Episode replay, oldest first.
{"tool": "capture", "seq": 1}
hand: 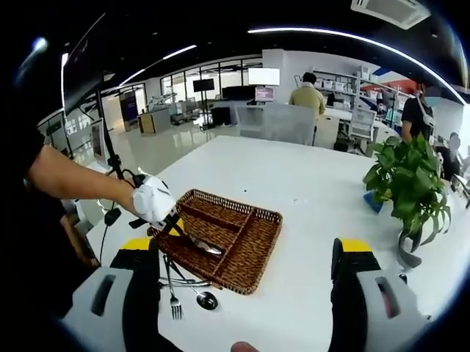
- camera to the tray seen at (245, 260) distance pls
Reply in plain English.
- The photo places the tray seen at (245, 260) at a depth of 36.4 cm.
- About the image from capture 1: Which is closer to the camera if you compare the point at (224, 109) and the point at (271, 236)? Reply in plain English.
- Between the point at (224, 109) and the point at (271, 236), the lens is nearest to the point at (271, 236).
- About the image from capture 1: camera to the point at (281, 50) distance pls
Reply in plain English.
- Along the camera's viewing axis, the point at (281, 50) is 392.6 cm out.
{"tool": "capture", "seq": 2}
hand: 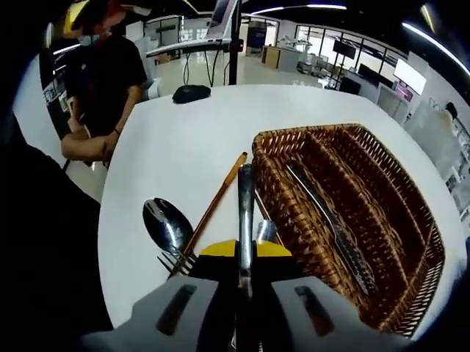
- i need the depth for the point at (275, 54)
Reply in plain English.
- From where the picture was taken, the point at (275, 54) is about 375.6 cm away.
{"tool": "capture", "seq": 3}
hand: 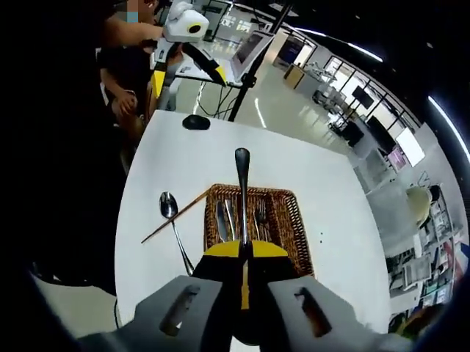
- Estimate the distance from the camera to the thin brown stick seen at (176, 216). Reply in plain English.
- Seen from the camera, the thin brown stick seen at (176, 216) lies at a depth of 32.9 cm.
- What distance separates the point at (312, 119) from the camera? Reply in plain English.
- Seen from the camera, the point at (312, 119) lies at a depth of 353.5 cm.
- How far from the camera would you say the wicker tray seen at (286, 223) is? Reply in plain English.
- From where the picture was taken, the wicker tray seen at (286, 223) is about 42.8 cm away.
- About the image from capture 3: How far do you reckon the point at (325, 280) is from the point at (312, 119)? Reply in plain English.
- Taking depth into account, the point at (325, 280) and the point at (312, 119) are 389.2 cm apart.
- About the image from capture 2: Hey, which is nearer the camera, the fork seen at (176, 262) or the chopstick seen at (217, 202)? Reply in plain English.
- Depth-wise, of the fork seen at (176, 262) and the chopstick seen at (217, 202), the nearer is the fork.
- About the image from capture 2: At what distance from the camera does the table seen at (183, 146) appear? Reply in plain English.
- The photo places the table seen at (183, 146) at a depth of 22.8 cm.
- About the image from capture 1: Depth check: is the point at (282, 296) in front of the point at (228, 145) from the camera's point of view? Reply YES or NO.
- YES.
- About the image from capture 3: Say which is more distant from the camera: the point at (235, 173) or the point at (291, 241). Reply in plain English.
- From the camera's viewpoint, the farther of the point at (235, 173) and the point at (291, 241) is the point at (235, 173).
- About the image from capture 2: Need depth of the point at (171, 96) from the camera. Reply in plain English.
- The z-distance from the camera to the point at (171, 96) is 36.9 cm.
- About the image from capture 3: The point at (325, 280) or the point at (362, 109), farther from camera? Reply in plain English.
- Between the point at (325, 280) and the point at (362, 109), the greater distance from the camera belongs to the point at (362, 109).
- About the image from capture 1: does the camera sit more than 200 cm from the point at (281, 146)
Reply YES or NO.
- NO.
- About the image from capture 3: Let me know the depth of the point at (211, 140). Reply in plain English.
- The photo places the point at (211, 140) at a depth of 52.3 cm.
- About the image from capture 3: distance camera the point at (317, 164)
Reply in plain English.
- The point at (317, 164) is at a depth of 69.4 cm.
